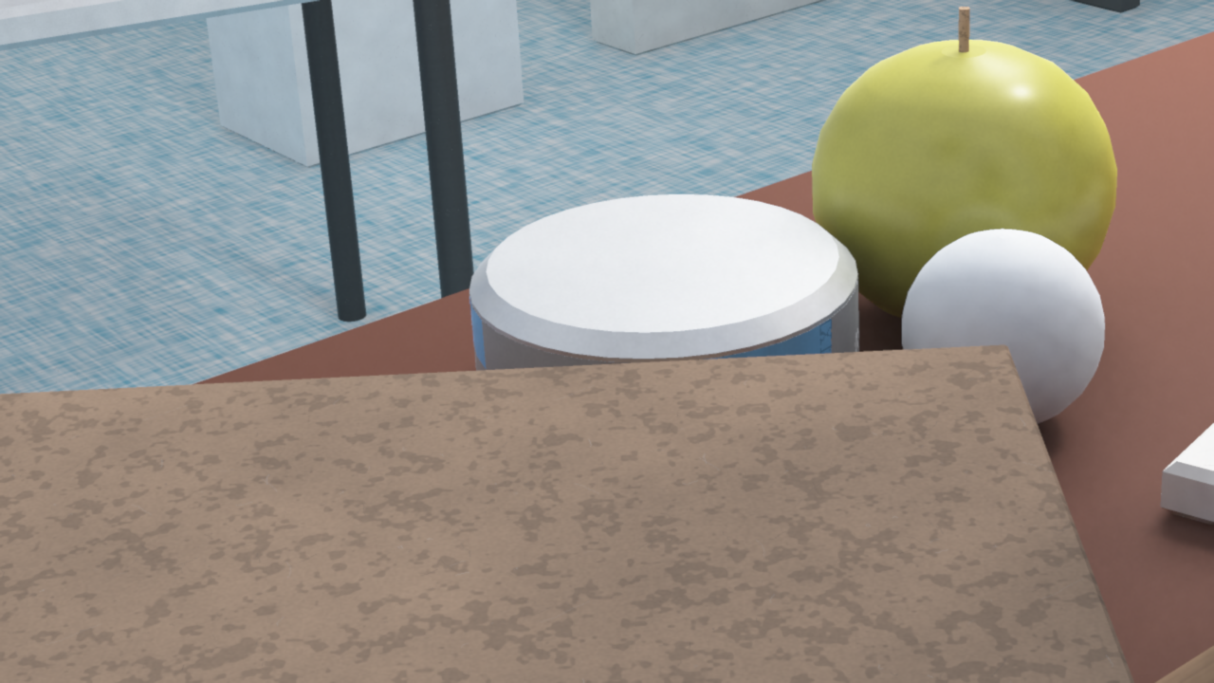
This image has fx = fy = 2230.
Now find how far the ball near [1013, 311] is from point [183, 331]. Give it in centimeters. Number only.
178

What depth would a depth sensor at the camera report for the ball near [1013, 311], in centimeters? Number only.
45

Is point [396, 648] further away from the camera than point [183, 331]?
no

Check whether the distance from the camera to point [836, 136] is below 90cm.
yes

